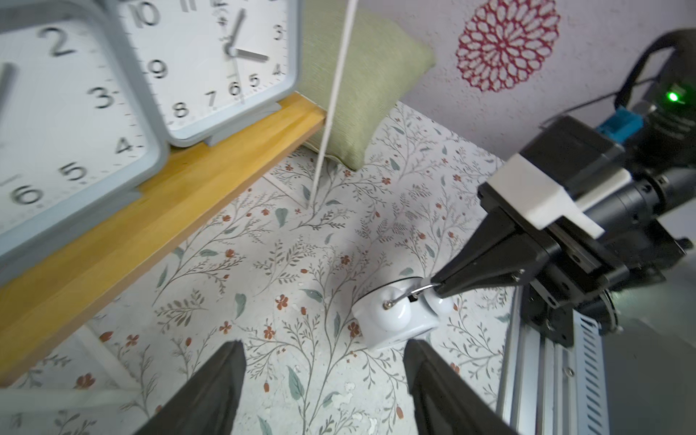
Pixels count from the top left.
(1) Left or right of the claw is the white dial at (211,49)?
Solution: Left.
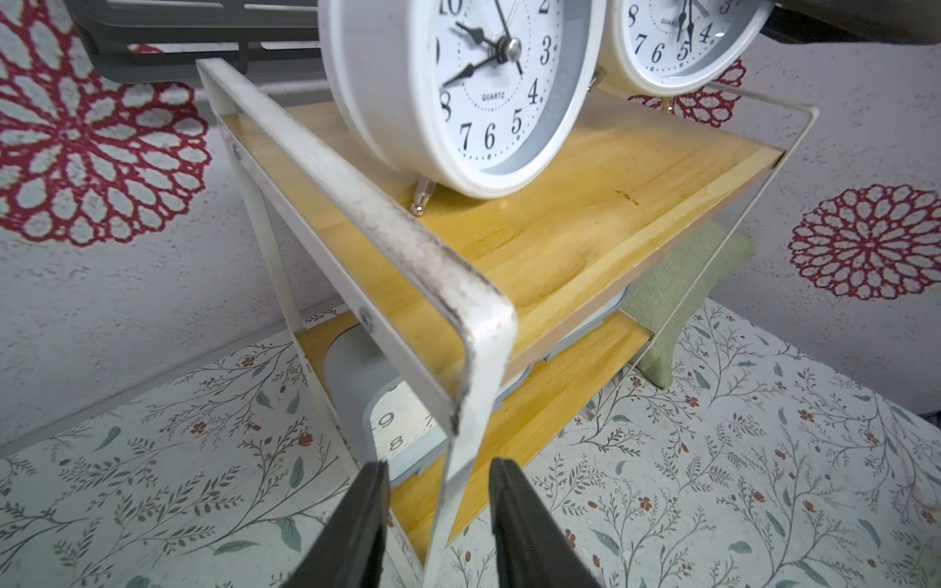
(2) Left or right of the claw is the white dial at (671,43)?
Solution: Right.
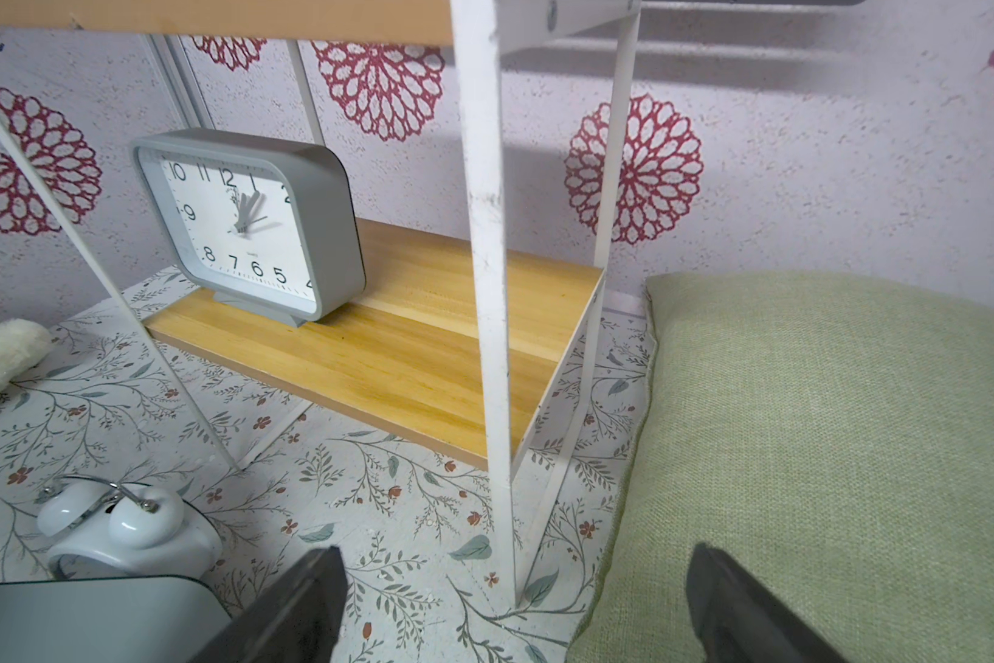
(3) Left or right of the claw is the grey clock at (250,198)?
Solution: Left.
